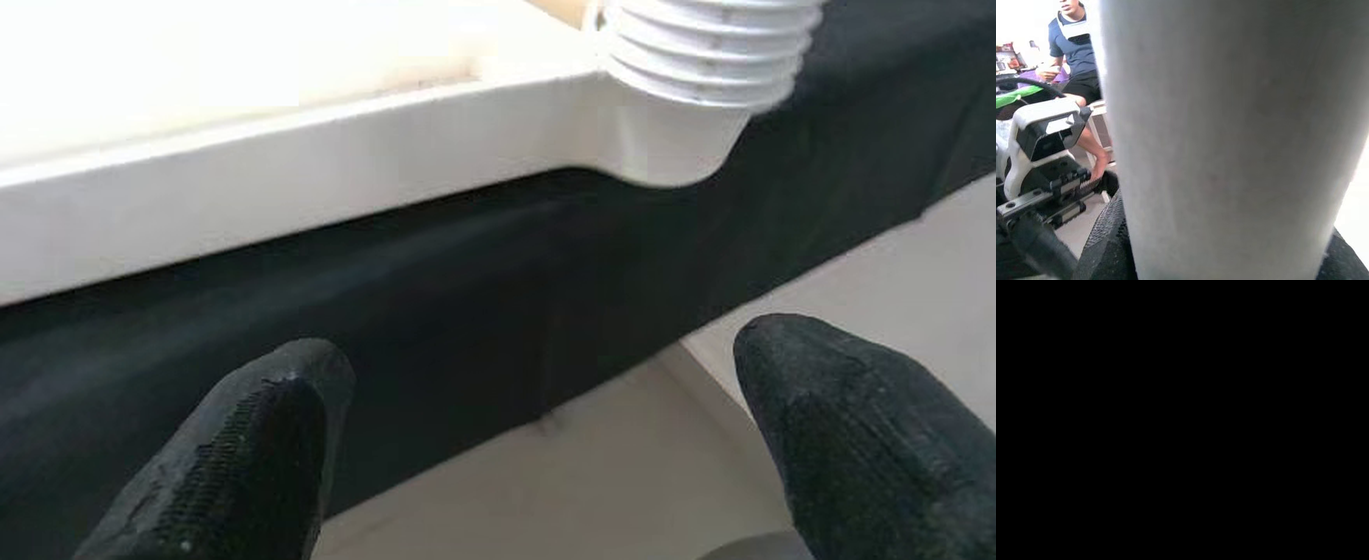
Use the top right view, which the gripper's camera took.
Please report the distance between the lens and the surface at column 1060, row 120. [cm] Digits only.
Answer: 17.6
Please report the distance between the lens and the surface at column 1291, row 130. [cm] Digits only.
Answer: 4.6
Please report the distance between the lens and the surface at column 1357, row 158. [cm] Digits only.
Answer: 5.4
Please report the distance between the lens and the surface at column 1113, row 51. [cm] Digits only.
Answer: 4.8
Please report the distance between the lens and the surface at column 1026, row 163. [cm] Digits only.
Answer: 18.6
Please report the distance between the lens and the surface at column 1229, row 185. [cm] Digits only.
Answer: 5.1
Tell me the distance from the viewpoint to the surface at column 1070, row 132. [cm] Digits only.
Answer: 18.5
